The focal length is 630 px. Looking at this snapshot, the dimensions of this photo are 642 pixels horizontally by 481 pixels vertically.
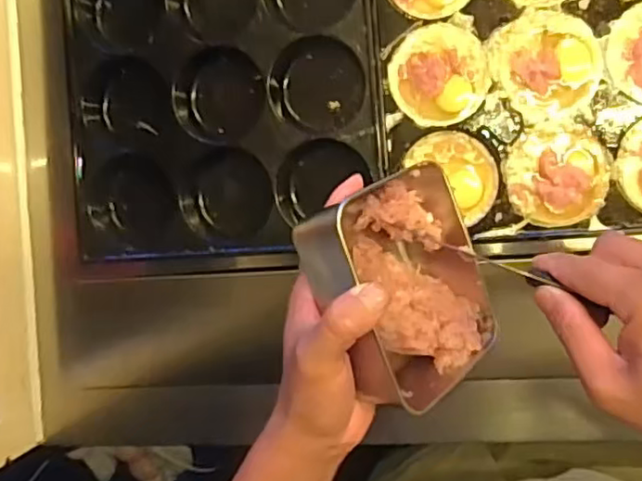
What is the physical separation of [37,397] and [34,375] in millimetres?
20

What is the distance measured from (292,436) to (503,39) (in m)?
0.33

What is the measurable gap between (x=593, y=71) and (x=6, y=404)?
22.91 inches

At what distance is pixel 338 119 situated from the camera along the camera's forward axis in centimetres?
54.8

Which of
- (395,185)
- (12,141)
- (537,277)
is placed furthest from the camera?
(12,141)

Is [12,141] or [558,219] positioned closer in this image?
[558,219]

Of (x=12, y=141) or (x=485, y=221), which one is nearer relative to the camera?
(x=485, y=221)

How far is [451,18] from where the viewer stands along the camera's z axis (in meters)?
0.48

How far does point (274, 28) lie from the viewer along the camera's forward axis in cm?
52.5

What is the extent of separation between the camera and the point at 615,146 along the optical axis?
458 millimetres

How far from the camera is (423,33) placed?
49.0cm

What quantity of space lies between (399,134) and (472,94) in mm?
68

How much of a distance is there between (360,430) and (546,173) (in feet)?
0.77

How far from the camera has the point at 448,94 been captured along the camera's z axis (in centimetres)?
49.3

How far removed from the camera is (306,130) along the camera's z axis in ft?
1.75

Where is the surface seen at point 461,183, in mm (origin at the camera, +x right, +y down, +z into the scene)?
(117, -48, 504)

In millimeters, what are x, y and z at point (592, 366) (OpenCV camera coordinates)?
(140, 64, 314)

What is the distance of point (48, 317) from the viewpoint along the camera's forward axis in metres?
0.66

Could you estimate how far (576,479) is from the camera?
43.8cm

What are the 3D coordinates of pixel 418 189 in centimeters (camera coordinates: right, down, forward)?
(7.1, -3.7, 44.0)

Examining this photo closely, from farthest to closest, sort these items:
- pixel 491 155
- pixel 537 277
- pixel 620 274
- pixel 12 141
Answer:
pixel 12 141
pixel 491 155
pixel 537 277
pixel 620 274

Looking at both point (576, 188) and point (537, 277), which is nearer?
point (537, 277)

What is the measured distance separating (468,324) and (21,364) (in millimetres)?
422
